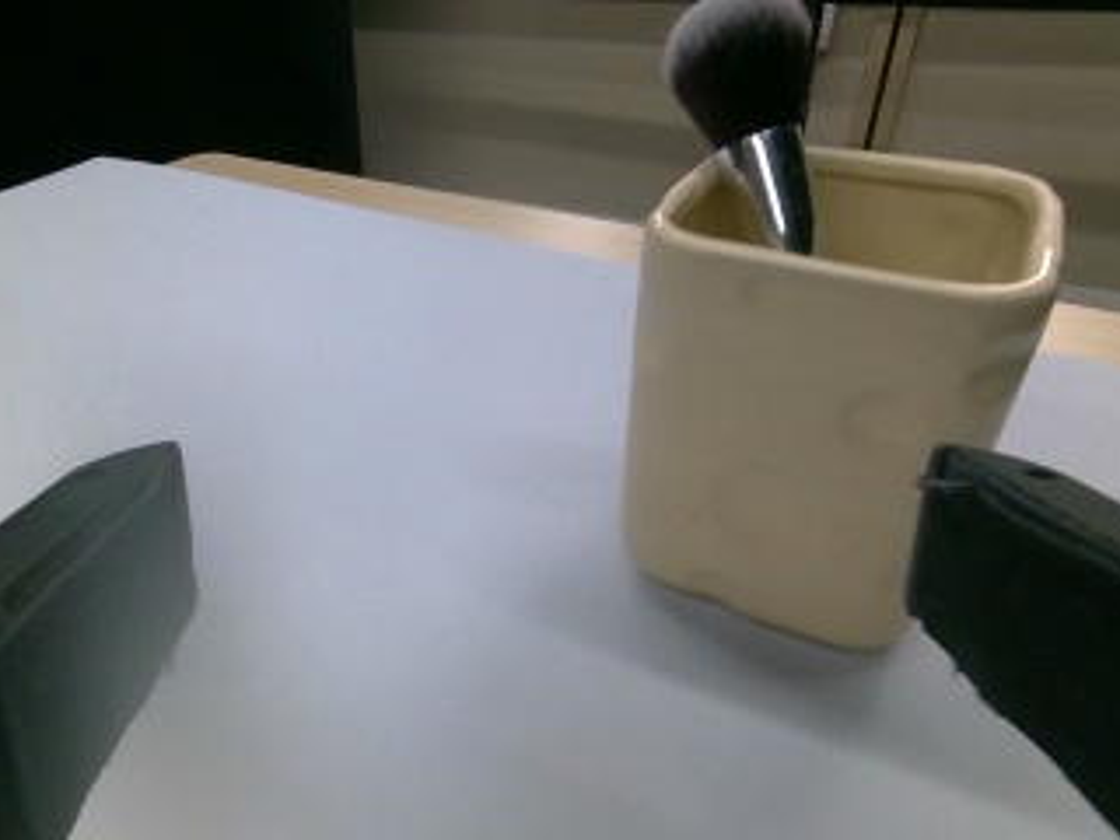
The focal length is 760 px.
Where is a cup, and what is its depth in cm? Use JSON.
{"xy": [831, 358], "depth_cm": 15.5}
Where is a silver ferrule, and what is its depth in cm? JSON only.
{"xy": [764, 159], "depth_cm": 19.2}
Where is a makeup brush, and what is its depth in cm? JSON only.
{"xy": [736, 57], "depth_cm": 18.6}
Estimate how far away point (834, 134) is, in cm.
127.9
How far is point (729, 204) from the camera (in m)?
0.212
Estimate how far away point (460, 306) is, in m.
0.376
